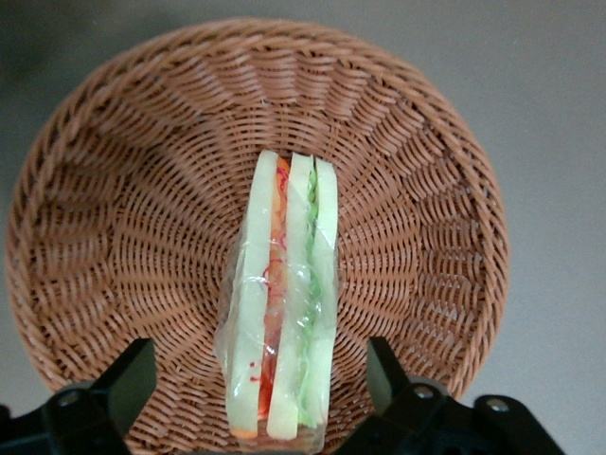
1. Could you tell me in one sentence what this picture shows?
A wrapped sandwich lies in a round woven basket on a grey surface, with two dark gripper jaws reaching in from the bottom of the view.
2. how far away is the sandwich at [281, 303] from the basket at [194, 242]
Answer in cm.
10.2 cm.
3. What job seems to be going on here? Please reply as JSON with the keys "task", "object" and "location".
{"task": "picking up or putting down an item", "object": "wrapped sandwich", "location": "woven basket"}
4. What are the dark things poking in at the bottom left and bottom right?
The jaws of a gripper
5. For this image, determine the depth of the sandwich at [281, 303]. Answer in cm.
17.3 cm.
